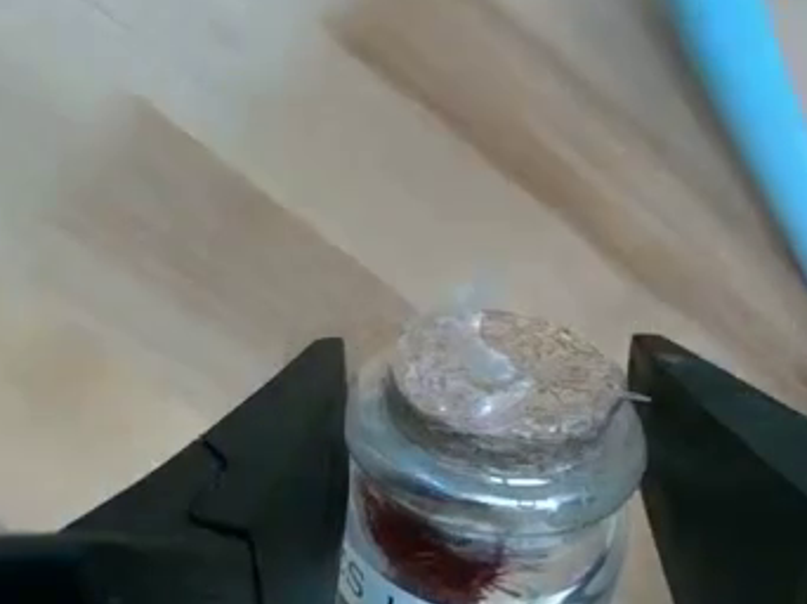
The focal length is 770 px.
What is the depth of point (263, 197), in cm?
14.8
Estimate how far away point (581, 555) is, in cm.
8.2
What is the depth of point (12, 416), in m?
0.153
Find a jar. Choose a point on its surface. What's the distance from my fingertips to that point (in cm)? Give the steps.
Where the fingertips would meet: pixel (504, 380), depth: about 10.9 cm
Jar: pixel (494, 435), depth: about 8.2 cm
Ahead = object depth - fingertip depth = 8.2 - 10.9 = -2.7 cm
Right of the fingertips: about -0.4 cm
Down from the fingertips: about 0.1 cm
Distance = sqrt(ahead^2 + right^2 + down^2) = sqrt((-2.7)^2 + (-0.4)^2 + 0.1^2) = 2.7 cm
